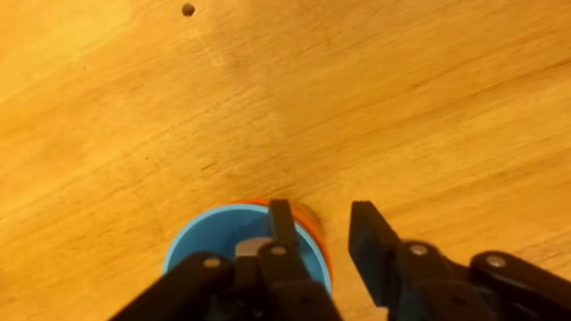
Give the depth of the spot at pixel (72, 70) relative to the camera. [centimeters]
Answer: roughly 33.8 centimeters
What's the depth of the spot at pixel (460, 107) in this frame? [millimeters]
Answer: roughly 285 millimeters
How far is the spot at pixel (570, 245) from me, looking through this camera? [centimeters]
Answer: roughly 27.1 centimeters
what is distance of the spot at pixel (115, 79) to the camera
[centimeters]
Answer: roughly 33.1 centimeters
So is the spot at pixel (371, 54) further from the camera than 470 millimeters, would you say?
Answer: no
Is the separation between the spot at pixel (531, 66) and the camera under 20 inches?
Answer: yes
